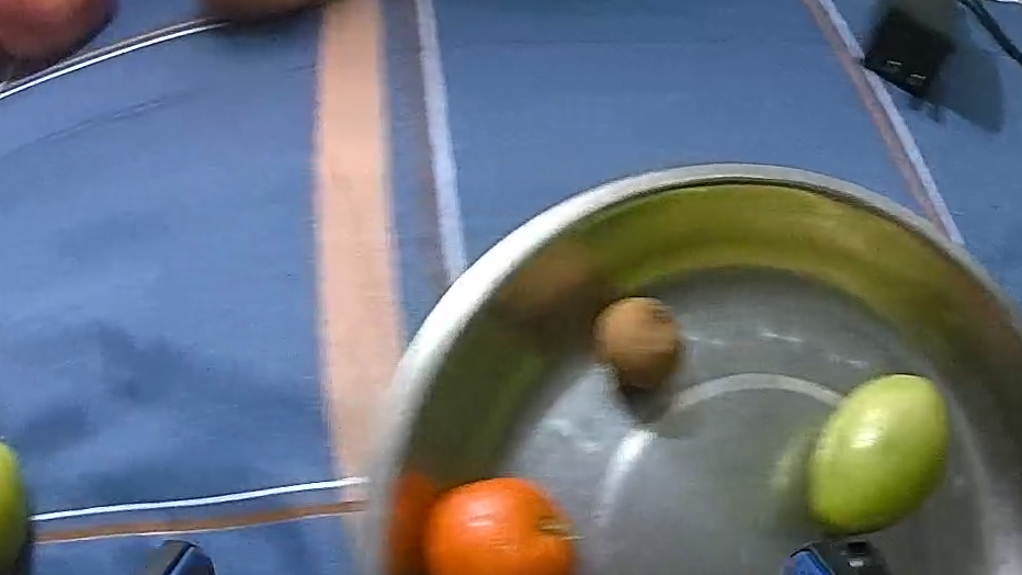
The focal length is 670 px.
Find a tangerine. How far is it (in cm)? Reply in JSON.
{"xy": [499, 553], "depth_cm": 15.7}
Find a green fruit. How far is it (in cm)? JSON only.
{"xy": [877, 460], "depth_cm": 16.3}
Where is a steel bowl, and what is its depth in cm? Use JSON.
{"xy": [798, 286], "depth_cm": 21.4}
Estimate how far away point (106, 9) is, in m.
0.281
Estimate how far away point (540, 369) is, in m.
0.203
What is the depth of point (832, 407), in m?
0.204
